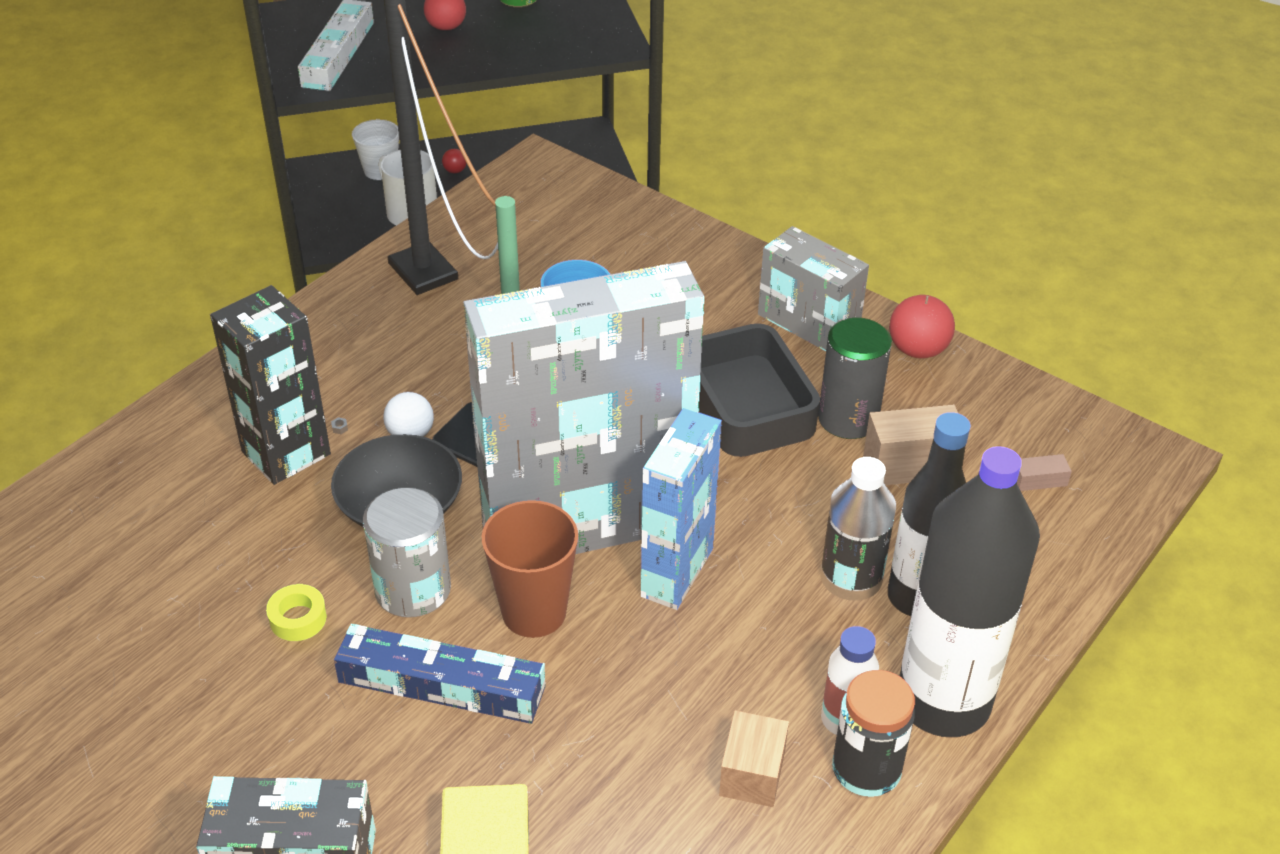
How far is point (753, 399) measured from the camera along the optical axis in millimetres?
1742

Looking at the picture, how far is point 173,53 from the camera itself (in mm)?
3681

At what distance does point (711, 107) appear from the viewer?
11.625 ft

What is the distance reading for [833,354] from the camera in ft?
5.364

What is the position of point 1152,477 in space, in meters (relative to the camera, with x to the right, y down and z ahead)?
(0.540, 0.053, 1.667)

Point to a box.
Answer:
(810,285)

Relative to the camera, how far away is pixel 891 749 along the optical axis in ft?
4.364

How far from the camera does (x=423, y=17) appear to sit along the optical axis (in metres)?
2.583

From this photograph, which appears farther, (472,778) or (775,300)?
(775,300)

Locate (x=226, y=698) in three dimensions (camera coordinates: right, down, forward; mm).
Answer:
(-379, 249, 1450)

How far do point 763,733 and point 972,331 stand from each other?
1764 mm

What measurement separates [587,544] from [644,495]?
15.5 cm

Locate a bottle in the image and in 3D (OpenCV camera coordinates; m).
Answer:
[858,533], at (0.204, 0.099, 1.475)

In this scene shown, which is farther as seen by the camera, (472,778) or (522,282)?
(522,282)

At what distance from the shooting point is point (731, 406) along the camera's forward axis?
1734 millimetres

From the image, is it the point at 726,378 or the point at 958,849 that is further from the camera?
the point at 958,849

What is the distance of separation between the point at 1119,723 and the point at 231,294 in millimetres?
1795

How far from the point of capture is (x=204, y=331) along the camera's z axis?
2.974 meters

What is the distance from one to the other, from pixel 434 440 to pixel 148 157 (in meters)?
2.017
